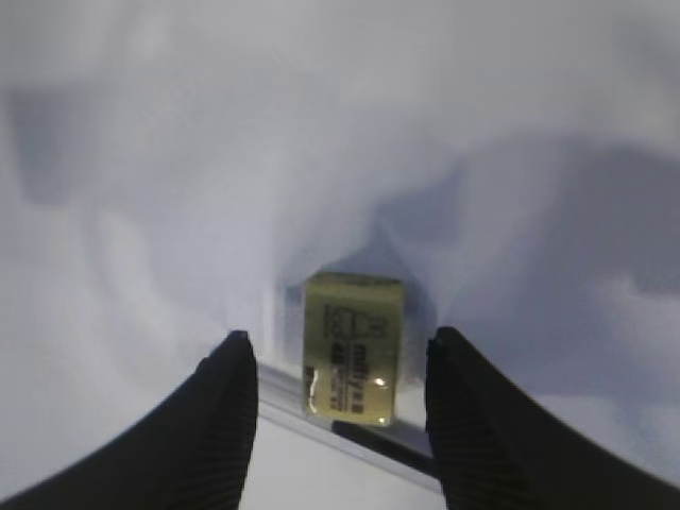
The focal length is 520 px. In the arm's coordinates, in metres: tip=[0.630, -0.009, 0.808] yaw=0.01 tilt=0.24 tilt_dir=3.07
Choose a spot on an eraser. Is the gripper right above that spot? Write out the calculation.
Eraser: at (353, 350)
Going straight down, the gripper lands at: (337, 343)
Error right in the image ≈ 0.005 m
Error up in the image ≈ 0.002 m
Image right, in the arm's axes = (cos(yaw), sin(yaw)) = (cos(0.01), sin(0.01)) = (1.000, 0.010)
Image up, in the arm's axes = (-sin(yaw), cos(yaw)) = (-0.010, 1.000)
Move = error right × image right + error up × image up = 0.005 × (1.000, 0.010) + 0.002 × (-0.010, 1.000) = (0.005, 0.002) m
New position = tip + move = (0.630, -0.009) + (0.005, 0.002) = (0.635, -0.007) m
Length of the move = √(0.005² + 0.002²) = 0.005 m
Lined up (within 0.02 m)? 0.005 < 0.02, so yes
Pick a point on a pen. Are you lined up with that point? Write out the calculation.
Pen: at (372, 437)
Going straight down, the gripper lands at: (337, 343)
Error right in the image ≈ 0.009 m
Error up in the image ≈ -0.029 m
Image right, in the arm's axes = (cos(yaw), sin(yaw)) = (cos(0.01), sin(0.01)) = (1.000, 0.010)
Image up, in the arm's axes = (-sin(yaw), cos(yaw)) = (-0.010, 1.000)
Move = error right × image right + error up × image up = 0.009 × (1.000, 0.010) + (-0.029) × (-0.010, 1.000) = (0.009, -0.029) m
New position = tip + move = (0.630, -0.009) + (0.009, -0.029) = (0.639, -0.038) m
Length of the move = √(0.009² + (-0.029)²) = 0.030 m
Lined up (within 0.02 m)? 0.030 ≥ 0.02, so no
